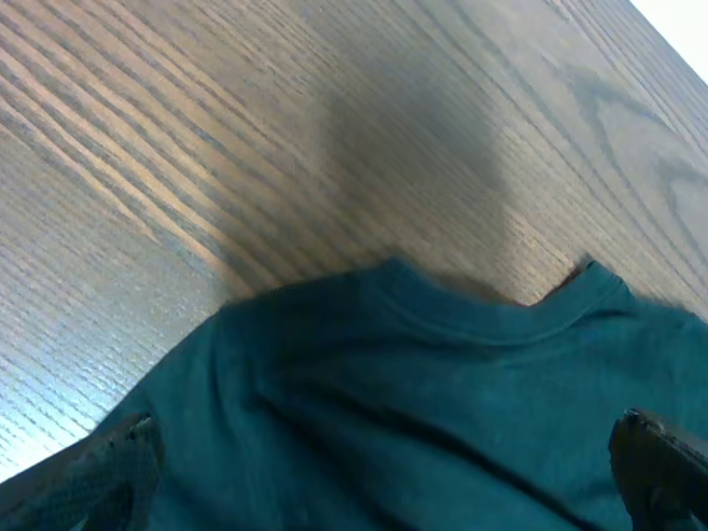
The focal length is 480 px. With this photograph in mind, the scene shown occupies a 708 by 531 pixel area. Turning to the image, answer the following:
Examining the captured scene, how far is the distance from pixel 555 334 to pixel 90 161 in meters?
0.26

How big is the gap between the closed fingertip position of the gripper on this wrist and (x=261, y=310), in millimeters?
150

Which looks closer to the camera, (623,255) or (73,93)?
(73,93)

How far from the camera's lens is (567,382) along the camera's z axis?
0.28m

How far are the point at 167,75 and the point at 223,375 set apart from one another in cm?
14.7

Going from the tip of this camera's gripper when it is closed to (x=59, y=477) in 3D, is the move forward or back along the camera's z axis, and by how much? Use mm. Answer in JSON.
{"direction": "back", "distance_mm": 25}

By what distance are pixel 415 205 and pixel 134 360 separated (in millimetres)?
159

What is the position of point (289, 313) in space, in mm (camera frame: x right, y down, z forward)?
(-31, 24, 239)

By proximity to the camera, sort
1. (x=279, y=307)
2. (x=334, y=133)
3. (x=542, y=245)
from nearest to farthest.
(x=279, y=307)
(x=334, y=133)
(x=542, y=245)

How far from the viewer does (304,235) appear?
0.25 metres

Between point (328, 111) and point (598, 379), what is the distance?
230 mm

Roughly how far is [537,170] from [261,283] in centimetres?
18.5

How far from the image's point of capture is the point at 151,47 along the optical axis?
0.783 feet

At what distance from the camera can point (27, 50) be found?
22.3 centimetres

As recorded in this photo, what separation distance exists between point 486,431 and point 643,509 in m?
0.19

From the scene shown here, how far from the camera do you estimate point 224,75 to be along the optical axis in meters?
0.25

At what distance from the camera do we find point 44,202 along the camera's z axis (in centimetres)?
21.6

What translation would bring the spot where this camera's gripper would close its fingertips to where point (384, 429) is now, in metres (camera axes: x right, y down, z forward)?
(0.010, 0.051, 0.150)

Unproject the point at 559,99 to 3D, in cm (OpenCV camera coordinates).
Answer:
(13.8, -11.1, 31.0)

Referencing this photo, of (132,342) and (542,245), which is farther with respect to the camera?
(542,245)

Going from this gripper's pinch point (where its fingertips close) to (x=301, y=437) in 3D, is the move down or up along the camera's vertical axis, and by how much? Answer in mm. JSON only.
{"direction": "down", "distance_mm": 49}

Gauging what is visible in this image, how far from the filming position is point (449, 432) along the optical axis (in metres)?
0.26

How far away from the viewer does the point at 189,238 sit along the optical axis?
23.1cm

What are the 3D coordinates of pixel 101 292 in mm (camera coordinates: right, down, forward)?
(-110, 12, 218)

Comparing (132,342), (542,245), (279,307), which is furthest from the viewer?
(542,245)

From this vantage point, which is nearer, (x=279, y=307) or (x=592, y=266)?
(x=279, y=307)

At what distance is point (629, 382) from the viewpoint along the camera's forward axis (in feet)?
0.97
